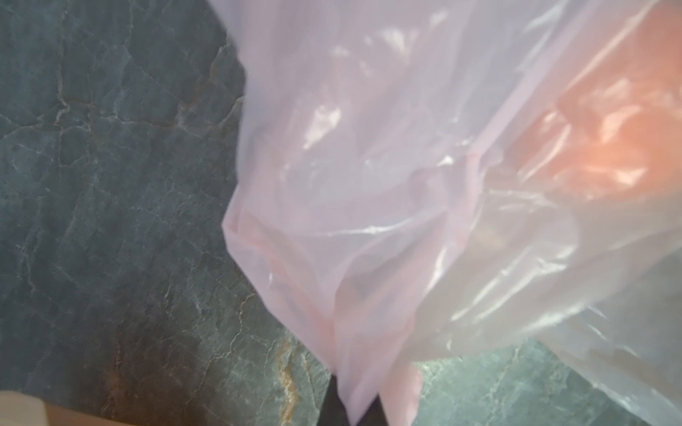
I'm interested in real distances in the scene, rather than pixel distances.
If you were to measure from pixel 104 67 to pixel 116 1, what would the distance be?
0.030 m

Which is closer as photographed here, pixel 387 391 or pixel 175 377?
pixel 387 391

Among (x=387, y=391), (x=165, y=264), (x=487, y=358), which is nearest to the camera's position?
(x=387, y=391)

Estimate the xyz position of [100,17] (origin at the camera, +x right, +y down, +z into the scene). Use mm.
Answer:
(-117, -89, 143)

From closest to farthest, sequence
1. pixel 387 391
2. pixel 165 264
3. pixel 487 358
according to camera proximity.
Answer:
pixel 387 391, pixel 487 358, pixel 165 264

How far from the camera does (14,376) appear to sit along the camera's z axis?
19.0 centimetres

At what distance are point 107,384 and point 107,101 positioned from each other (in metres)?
0.159

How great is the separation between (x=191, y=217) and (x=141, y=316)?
0.068 m

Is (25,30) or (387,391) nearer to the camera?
(387,391)

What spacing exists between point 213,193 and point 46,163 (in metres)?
0.101

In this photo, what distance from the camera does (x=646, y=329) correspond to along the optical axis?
12.0cm

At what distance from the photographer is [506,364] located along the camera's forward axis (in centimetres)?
13.5

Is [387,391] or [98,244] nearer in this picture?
[387,391]

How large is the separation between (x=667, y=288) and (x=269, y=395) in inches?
7.65

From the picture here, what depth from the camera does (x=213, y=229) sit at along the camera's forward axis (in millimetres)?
150

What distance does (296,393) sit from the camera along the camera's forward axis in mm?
157

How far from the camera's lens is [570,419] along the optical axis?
0.439 feet

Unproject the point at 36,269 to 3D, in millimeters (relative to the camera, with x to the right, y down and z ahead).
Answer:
(-183, 32, 173)

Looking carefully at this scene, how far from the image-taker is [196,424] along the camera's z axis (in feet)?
0.562

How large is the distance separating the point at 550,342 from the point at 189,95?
203mm

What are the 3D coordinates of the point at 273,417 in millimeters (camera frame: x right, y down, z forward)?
(-39, 111, 161)

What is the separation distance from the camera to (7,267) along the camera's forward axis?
0.177m

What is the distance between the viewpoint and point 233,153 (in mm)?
142
